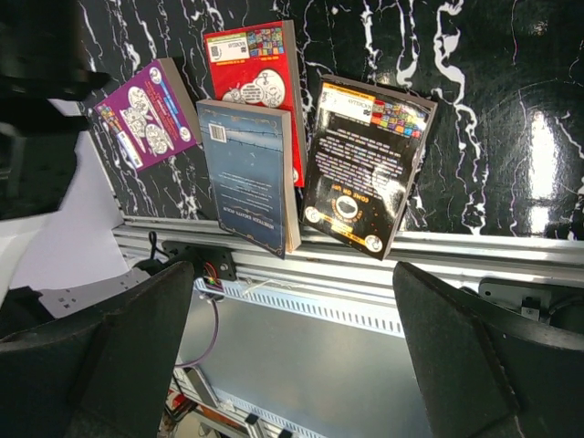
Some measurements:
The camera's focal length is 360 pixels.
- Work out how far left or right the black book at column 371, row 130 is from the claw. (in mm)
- Right: 85 mm.
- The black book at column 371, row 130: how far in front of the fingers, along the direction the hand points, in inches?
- 9.6 in.
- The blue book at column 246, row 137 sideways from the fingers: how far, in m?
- Left: 0.060 m.
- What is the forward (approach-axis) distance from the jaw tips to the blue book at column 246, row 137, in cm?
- 30.2 cm.
